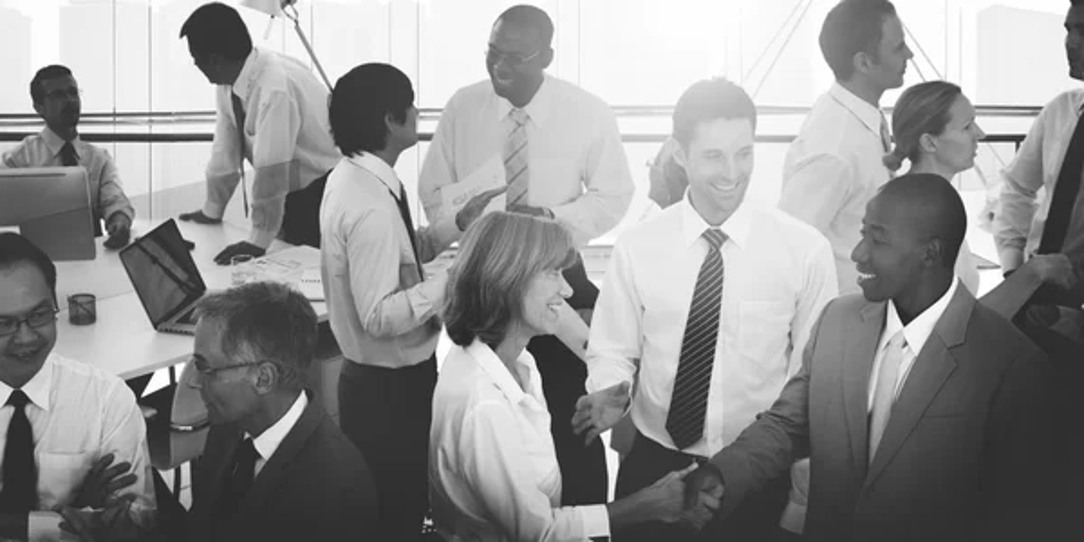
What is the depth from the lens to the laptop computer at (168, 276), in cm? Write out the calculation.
Edge pixels: (142, 235), (192, 334)
Actual size across the view ≈ 35.5 cm
Size in the image = √((192 − 142)² + (334 − 235)²) = 111 px
Focal length ≈ 1270 px
Distance = focal length × actual size / size in the image = 1270 × 35.5 / 111 = 406.2 cm
